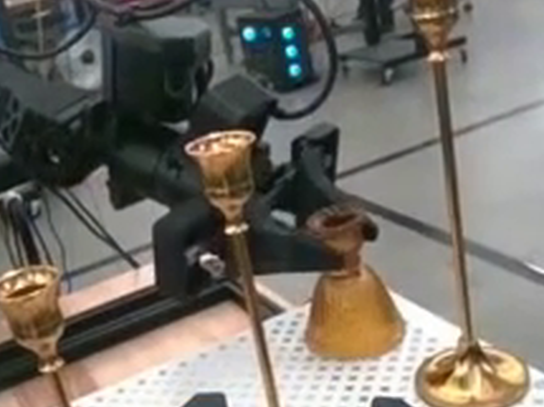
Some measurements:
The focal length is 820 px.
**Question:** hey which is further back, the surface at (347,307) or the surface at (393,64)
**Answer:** the surface at (393,64)

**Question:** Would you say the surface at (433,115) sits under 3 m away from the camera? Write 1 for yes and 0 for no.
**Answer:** 0

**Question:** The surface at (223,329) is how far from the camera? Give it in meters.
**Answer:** 0.902 m

